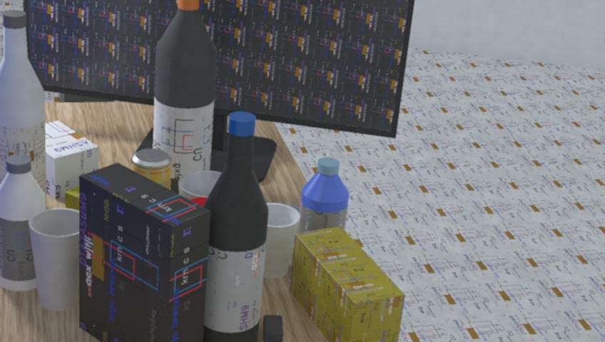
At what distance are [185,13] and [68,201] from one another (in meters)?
0.325

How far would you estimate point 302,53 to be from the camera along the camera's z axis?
1697mm

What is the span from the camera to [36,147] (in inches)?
59.25

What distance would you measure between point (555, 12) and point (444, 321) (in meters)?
2.332

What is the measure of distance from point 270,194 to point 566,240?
1.930 m

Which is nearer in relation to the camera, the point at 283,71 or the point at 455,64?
the point at 283,71

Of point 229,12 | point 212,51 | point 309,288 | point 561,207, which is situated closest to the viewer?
point 309,288

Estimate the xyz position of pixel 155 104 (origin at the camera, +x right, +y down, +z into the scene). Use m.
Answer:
(-0.217, -0.099, 1.599)

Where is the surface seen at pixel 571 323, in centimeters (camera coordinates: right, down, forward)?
(73.8, 41.8, 296.7)

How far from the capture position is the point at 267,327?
4.377ft

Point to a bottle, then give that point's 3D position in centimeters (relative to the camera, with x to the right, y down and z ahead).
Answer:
(235, 241), at (-7.5, 8.0, 122.1)

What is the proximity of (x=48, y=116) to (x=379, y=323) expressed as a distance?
84.6cm

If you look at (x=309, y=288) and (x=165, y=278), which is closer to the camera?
(x=165, y=278)

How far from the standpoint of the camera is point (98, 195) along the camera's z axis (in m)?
1.220

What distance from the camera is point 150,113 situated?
76.29 inches

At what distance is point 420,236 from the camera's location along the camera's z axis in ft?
10.959

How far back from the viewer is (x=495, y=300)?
3.040 meters

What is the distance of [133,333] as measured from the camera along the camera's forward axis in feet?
4.105
